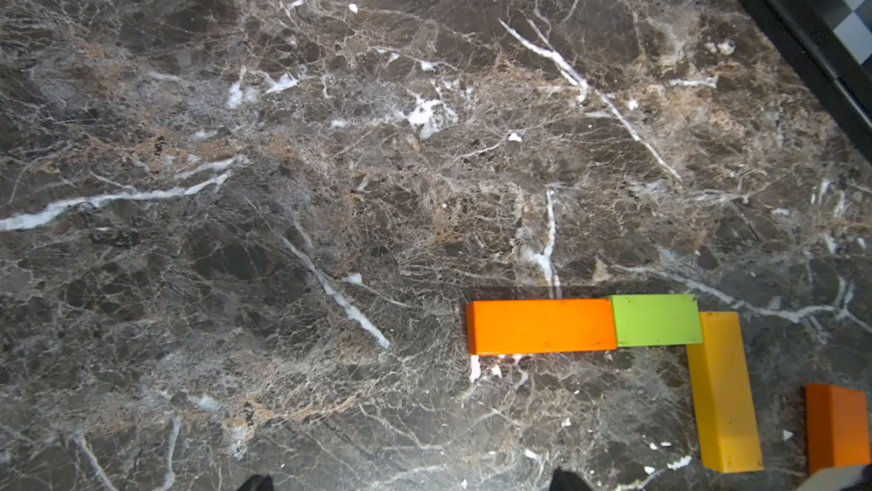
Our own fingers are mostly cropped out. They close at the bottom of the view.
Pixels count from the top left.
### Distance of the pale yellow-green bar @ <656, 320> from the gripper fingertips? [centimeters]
20.3 cm

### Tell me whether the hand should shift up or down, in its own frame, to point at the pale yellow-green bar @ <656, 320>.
down

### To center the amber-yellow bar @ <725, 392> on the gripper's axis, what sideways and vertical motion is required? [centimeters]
right by 19.7 cm, then down by 6.9 cm

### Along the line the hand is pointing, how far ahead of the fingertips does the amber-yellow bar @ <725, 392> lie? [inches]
4.3 in

